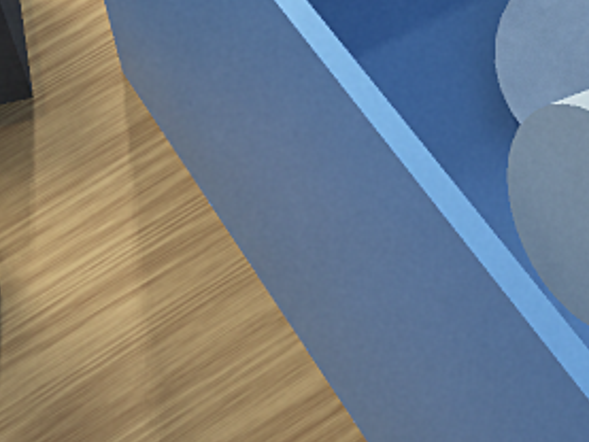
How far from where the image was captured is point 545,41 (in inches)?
25.28

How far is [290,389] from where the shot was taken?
56.8 cm

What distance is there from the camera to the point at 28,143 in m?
0.646

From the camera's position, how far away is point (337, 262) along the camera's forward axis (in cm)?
46.4

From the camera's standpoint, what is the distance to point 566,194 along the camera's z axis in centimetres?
43.8

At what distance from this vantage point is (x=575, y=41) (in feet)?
2.127
